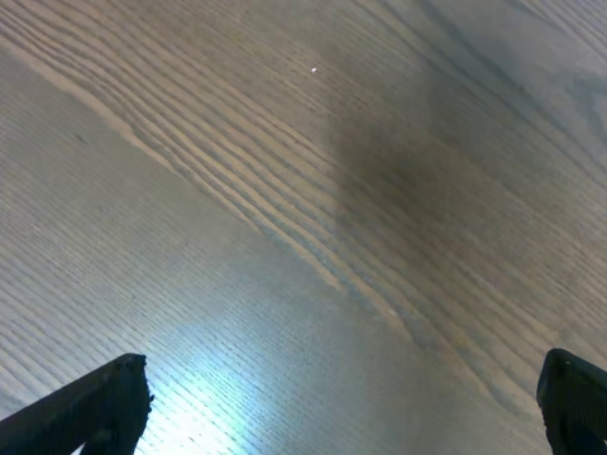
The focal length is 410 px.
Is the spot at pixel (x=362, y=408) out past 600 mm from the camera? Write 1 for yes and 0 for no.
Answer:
0
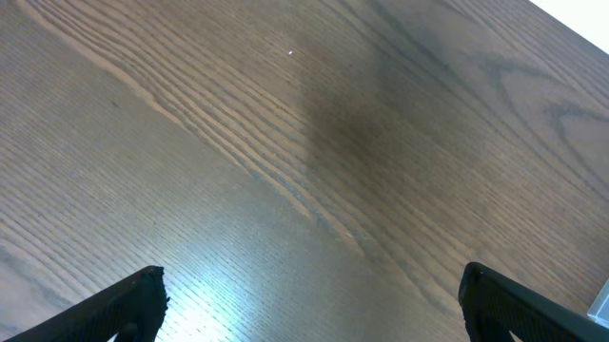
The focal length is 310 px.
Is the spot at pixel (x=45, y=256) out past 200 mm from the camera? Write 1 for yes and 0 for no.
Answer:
1
